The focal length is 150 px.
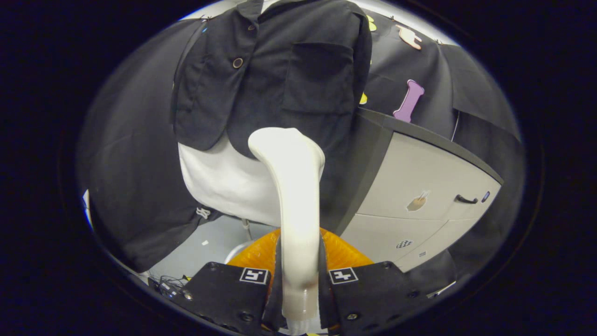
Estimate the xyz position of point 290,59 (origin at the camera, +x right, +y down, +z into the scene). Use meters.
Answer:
(-0.018, -0.194, 0.165)

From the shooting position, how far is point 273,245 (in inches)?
3.99

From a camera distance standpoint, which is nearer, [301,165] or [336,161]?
[301,165]

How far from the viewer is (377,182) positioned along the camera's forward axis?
17.8cm

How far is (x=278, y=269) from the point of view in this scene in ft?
0.232

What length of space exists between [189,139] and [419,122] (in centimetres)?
101.7

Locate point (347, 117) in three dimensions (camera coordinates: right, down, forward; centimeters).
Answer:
(7.1, -9.6, 21.9)

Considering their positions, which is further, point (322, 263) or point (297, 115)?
point (297, 115)

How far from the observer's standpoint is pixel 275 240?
0.110 m

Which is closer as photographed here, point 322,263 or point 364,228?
point 322,263

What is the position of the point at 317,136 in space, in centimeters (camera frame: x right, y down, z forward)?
(2.2, -5.9, 22.0)

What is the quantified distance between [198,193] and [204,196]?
2.2cm

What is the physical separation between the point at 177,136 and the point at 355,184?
36.1 centimetres

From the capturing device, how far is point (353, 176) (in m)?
0.210

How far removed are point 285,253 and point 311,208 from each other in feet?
0.154

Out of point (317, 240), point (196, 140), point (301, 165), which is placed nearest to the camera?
point (317, 240)

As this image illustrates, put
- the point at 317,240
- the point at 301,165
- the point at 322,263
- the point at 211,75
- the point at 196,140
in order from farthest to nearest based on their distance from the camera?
the point at 196,140 > the point at 211,75 > the point at 301,165 > the point at 317,240 > the point at 322,263

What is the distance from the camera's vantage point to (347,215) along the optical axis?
8.56 inches

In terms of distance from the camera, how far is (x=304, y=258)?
0.091 m

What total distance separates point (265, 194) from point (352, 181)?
6.42 inches

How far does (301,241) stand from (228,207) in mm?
273

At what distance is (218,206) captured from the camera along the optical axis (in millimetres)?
314

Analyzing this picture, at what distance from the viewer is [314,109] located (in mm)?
198
